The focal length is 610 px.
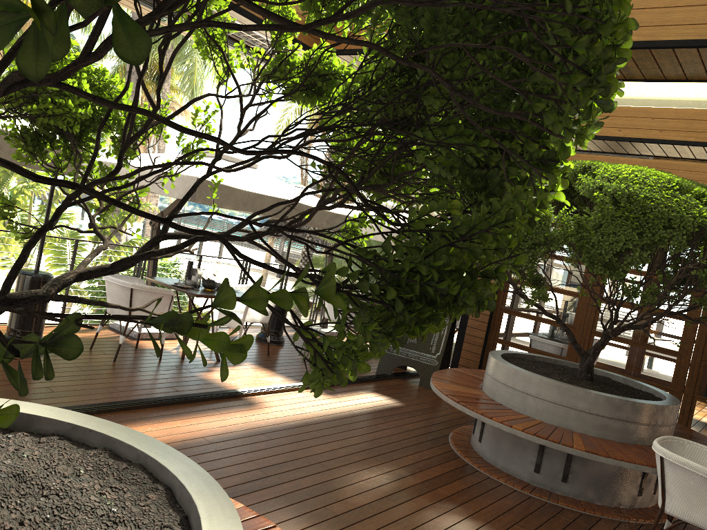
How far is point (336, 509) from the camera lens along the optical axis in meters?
3.72

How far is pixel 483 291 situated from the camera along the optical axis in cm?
88

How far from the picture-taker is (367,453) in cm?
480

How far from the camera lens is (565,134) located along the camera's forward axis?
2.98 feet

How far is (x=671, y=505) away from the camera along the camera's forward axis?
11.9 ft

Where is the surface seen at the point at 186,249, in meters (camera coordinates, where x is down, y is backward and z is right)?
(-0.01, -2.07, -0.56)

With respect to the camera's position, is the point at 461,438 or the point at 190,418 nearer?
the point at 190,418

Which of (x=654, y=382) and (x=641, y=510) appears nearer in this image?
(x=641, y=510)

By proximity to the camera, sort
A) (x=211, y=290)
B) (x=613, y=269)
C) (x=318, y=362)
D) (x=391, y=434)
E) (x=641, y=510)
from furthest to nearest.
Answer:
(x=211, y=290) > (x=391, y=434) > (x=641, y=510) > (x=613, y=269) > (x=318, y=362)

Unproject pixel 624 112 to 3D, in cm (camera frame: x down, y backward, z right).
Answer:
(-127, -548, 243)

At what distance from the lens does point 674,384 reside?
296 inches

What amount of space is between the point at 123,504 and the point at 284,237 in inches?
941

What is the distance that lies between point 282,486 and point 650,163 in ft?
19.4

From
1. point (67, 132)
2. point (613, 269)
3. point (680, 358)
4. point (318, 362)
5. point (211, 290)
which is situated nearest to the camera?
point (318, 362)

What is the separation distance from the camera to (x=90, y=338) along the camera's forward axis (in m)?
6.58

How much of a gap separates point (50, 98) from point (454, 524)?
10.8 ft

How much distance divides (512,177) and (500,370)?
166 inches

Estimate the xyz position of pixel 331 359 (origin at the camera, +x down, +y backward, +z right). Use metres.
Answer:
(0.15, -0.87, -0.03)

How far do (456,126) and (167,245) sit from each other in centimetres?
5564

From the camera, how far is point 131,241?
1237 cm

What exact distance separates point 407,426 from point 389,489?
1574 millimetres

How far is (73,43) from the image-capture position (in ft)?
7.81

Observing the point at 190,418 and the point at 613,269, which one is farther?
the point at 190,418
